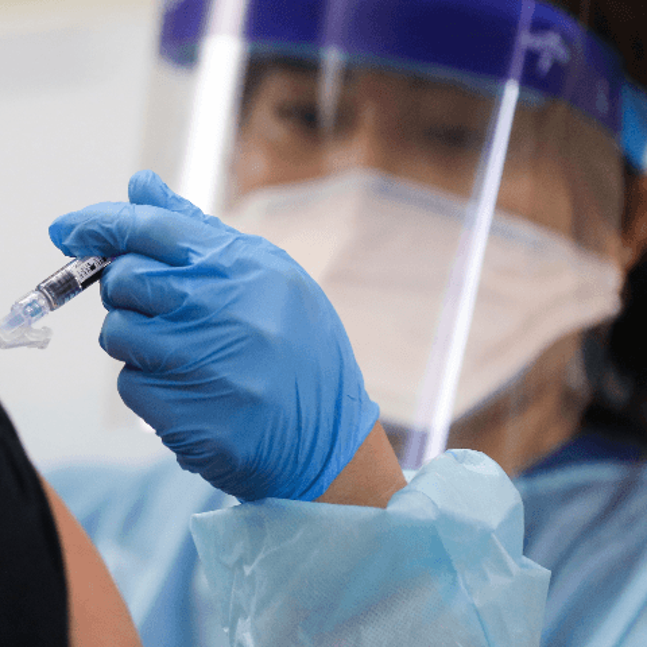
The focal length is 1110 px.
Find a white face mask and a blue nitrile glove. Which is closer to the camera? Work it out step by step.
White face mask: at (411, 278), depth ≈ 53.3 cm
Blue nitrile glove: at (223, 344), depth ≈ 34.4 cm
Comparison: 34.4 < 53.3
Closer to the camera: blue nitrile glove
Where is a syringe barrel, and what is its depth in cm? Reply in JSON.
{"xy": [72, 279], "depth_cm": 35.1}
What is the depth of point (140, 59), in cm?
70.1
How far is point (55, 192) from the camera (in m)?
0.67
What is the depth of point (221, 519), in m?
0.37
